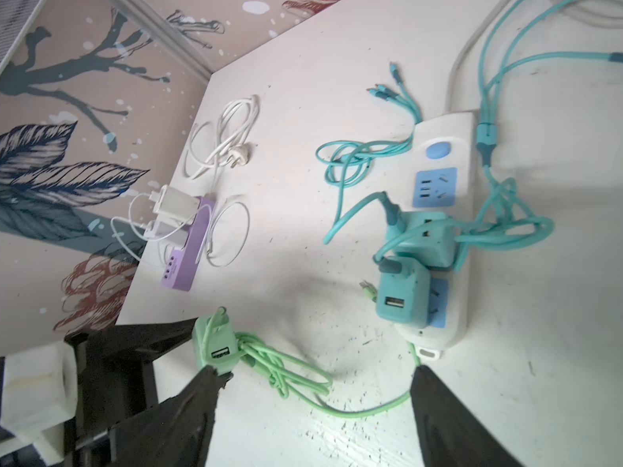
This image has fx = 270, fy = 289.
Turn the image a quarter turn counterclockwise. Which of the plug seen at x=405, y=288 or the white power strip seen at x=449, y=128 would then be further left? the white power strip
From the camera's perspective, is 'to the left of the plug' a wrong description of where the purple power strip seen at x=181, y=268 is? no
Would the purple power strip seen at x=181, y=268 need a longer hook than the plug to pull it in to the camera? yes
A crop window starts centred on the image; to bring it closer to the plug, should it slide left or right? right
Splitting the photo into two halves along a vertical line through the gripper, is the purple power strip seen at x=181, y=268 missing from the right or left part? right
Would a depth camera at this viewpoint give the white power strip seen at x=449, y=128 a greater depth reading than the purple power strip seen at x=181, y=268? no
